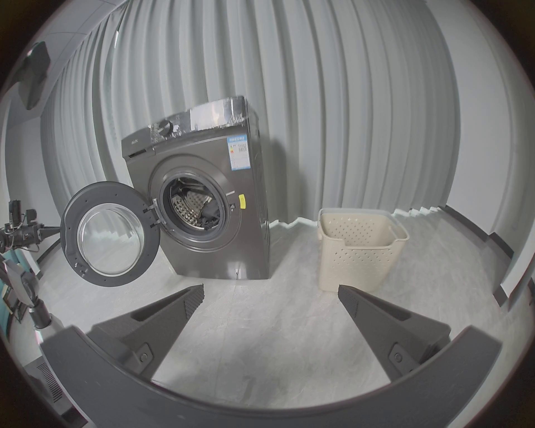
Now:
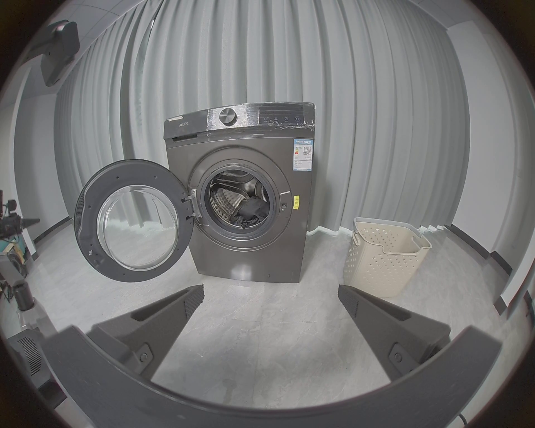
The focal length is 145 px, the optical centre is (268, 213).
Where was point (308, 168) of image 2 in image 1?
[247, 165]
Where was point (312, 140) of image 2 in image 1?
[247, 136]
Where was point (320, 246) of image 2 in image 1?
[297, 239]
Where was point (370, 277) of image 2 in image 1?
[338, 273]
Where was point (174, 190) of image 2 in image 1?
[135, 203]
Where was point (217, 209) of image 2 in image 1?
[184, 212]
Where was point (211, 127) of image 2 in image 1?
[154, 141]
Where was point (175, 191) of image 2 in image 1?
[136, 204]
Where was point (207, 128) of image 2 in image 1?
[152, 142]
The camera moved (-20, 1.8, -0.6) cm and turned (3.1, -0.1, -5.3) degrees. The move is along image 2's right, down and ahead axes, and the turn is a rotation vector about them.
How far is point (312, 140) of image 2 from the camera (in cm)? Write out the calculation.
In image 1: (247, 136)
Lens distortion: too large to triangulate
Depth by eye ≈ 45.5 cm
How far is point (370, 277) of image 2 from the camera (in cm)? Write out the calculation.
In image 1: (338, 273)
Lens distortion: too large to triangulate
Depth by eye ≈ 56.2 cm
